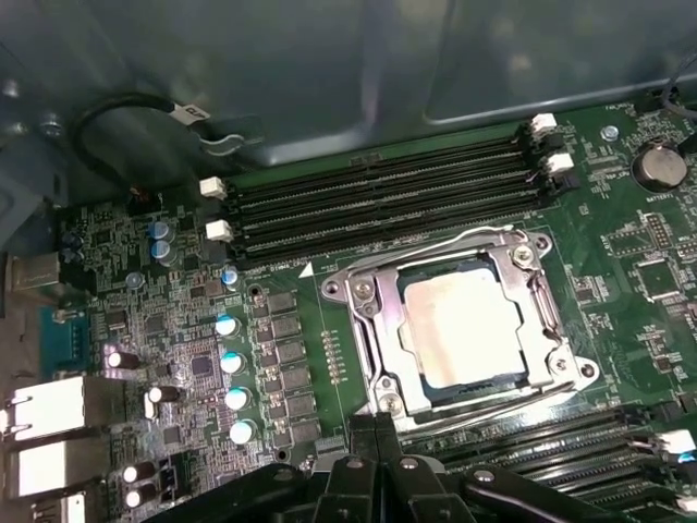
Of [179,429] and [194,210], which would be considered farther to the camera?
[194,210]

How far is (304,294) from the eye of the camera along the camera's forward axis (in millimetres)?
183

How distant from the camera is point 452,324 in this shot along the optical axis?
0.172 meters

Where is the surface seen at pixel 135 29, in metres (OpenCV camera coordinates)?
(-0.061, -0.069, 0.124)

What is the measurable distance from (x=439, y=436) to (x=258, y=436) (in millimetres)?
70

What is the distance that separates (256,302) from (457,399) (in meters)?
0.090

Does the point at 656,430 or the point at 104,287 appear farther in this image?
the point at 104,287

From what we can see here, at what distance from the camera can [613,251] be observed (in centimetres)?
18.9

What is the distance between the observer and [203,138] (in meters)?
0.175

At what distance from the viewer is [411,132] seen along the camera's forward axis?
7.92 inches

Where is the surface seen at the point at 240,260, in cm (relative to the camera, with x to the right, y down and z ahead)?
(-4.3, -0.2, 17.7)

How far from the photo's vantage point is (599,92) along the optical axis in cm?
20.5

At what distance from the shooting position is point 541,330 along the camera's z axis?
173mm

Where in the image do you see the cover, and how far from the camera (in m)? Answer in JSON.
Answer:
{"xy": [369, 316], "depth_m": 0.177}

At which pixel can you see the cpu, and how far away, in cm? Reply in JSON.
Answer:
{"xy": [468, 326], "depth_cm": 17.1}

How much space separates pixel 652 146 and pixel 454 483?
0.182 metres

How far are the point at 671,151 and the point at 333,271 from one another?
165mm

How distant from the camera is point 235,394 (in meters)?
0.163

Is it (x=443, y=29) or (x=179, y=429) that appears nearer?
(x=443, y=29)
